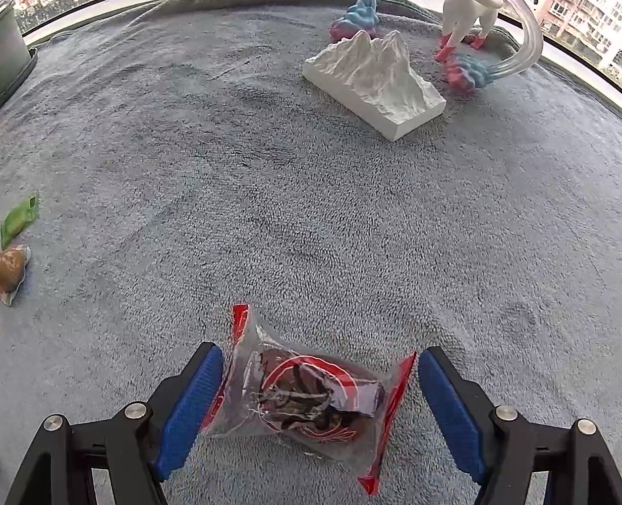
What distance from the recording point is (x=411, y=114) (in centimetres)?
16.0

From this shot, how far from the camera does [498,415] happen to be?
0.064 metres

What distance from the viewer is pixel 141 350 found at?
12.1cm

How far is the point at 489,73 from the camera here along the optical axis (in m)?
0.172

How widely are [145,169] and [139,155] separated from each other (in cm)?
1.4

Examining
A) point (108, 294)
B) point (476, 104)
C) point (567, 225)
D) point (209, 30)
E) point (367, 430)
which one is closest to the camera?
point (367, 430)

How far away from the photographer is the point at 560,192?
0.536 feet

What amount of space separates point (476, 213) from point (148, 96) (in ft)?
0.762

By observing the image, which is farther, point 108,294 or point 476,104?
point 476,104

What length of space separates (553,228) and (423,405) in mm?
138

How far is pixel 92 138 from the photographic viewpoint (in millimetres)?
171

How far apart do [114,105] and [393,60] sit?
19.9cm

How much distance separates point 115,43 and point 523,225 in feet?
1.315

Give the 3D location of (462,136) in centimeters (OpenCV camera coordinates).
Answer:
(9.7, -7.6, 17.4)

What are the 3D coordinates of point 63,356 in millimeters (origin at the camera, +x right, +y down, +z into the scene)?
(-131, 52, 118)

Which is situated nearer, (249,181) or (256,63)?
(249,181)

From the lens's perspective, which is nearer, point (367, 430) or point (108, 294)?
point (367, 430)

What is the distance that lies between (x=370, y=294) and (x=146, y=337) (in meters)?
0.104

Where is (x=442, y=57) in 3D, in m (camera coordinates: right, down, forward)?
(0.109, -0.167, 0.208)

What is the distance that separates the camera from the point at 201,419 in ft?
0.274

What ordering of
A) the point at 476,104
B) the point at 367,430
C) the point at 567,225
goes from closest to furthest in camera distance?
1. the point at 367,430
2. the point at 567,225
3. the point at 476,104

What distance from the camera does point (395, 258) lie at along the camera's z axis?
5.56 inches

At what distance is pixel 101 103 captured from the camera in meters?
0.185
